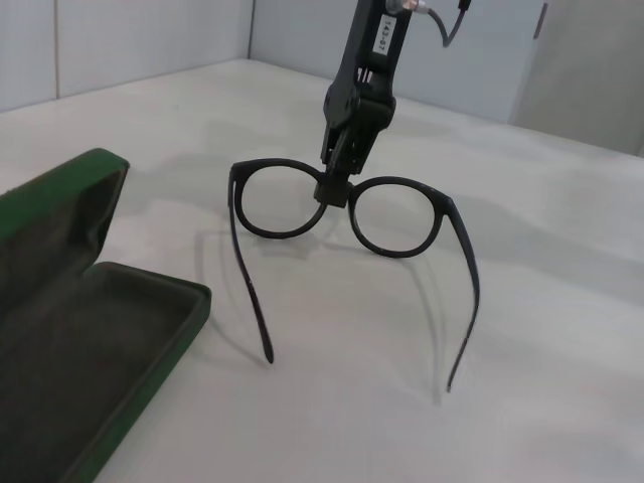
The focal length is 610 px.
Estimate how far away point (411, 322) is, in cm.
35.0
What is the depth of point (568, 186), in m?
0.620
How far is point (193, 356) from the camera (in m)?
0.292
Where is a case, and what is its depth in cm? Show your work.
Pixel: (91, 363)
Opposite edges: (105, 151), (105, 463)
Span in the image = 463 - 151 = 312 px
Actual span ≈ 13.4 cm
Distance from the camera = focal length · actual span / span in the image = 610 · 13.4 / 312 = 26.2 cm
